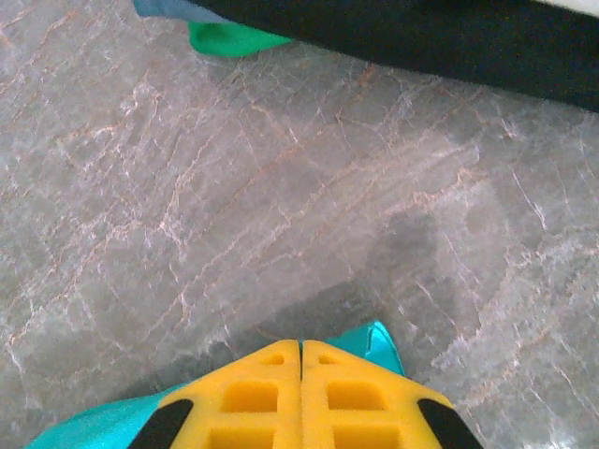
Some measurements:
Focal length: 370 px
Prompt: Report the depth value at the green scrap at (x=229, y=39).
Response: It's roughly 19.0 cm from the lens.

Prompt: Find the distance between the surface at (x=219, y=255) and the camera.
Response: That's 20.6 cm.

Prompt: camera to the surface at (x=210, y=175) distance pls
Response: The camera is 21.0 cm from the surface at (x=210, y=175).

